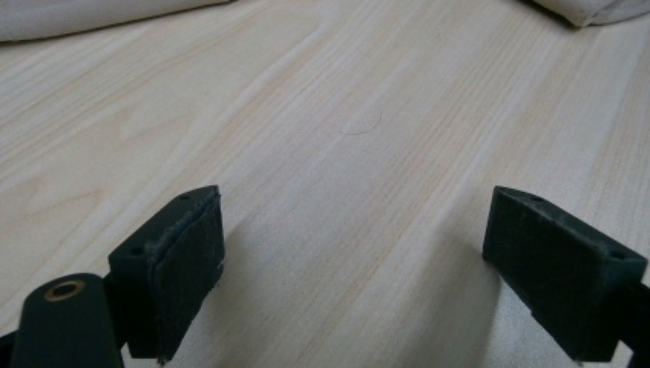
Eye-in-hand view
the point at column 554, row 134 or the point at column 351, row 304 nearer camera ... The point at column 351, row 304.
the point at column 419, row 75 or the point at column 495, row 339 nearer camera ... The point at column 495, row 339.
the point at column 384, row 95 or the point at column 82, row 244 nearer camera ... The point at column 82, row 244.
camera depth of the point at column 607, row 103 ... 13 centimetres.
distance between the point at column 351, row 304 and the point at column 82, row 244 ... 9 centimetres.
